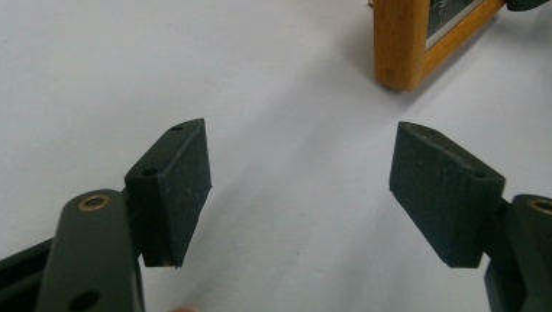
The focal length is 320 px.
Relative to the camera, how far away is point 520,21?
207mm

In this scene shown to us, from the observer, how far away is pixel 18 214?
11.7cm

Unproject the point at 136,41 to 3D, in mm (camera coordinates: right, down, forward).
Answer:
(-73, -60, 165)

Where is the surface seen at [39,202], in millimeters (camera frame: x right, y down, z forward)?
(-90, 18, 120)

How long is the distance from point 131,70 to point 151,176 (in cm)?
10.5

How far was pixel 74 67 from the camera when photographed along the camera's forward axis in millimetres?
152

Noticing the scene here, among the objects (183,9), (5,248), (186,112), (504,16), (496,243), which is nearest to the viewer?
(496,243)

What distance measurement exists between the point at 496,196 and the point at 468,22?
13.6 centimetres

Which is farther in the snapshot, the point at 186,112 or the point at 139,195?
the point at 186,112

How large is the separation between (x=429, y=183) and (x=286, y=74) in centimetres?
10.0

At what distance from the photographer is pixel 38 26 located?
162 millimetres

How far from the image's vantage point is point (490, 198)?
7.1cm

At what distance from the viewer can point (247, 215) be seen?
126 mm

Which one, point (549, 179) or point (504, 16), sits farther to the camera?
point (504, 16)

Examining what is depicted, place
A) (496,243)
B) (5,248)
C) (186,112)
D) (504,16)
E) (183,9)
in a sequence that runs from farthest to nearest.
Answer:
(504,16) > (183,9) > (186,112) > (5,248) > (496,243)

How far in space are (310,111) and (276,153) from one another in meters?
0.030

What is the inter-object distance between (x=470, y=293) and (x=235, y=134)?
0.115 metres

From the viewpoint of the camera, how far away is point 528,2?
180 millimetres

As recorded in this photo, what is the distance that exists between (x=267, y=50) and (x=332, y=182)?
0.271 feet

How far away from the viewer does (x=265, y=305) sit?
111mm

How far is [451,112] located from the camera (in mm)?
163

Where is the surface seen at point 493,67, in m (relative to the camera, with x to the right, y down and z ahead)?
(0.129, -0.052, 0.183)

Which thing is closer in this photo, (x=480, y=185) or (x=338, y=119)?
(x=480, y=185)
